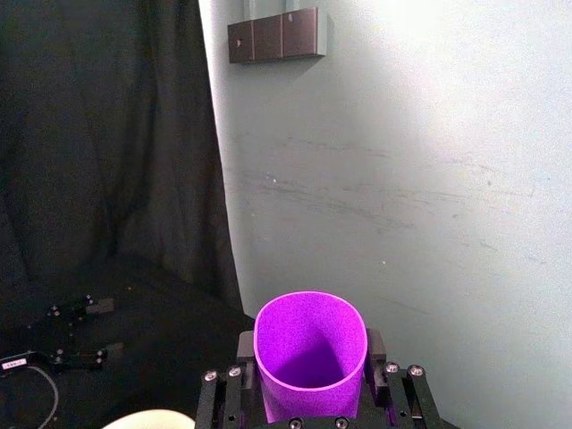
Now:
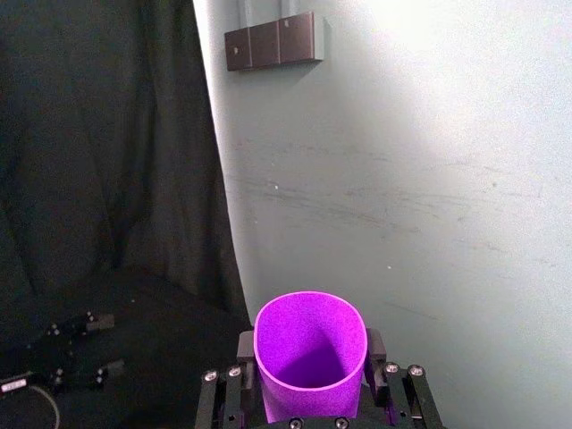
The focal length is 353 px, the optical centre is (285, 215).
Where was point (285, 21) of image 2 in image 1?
[289, 15]
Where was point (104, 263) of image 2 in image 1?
[100, 250]
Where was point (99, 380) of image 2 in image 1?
[99, 361]
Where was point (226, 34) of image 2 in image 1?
[229, 26]
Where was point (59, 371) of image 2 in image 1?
[59, 351]
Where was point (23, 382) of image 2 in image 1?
[23, 360]
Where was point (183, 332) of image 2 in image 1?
[180, 320]
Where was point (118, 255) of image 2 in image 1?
[115, 243]
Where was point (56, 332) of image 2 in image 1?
[56, 314]
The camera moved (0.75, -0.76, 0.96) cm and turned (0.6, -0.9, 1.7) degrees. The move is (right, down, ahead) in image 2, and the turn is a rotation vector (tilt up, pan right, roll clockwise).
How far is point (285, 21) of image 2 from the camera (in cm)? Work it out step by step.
Match in image 1: (289, 15)
Lens distortion: small
Without the rotation = (289, 15) rotated by (-0.6, 0.9, -1.7) degrees = (289, 20)
Disparity in x = 289 - 285 = 4 px, too small to triangulate
Depth ≈ 73.2 cm
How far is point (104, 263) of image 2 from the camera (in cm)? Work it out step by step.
Match in image 1: (100, 250)
Lens distortion: small
Without the rotation = (100, 250) rotated by (-0.6, 0.9, -1.7) degrees = (108, 259)
Disparity in x = 108 - 104 = 4 px, too small to triangulate
Depth ≈ 90.5 cm
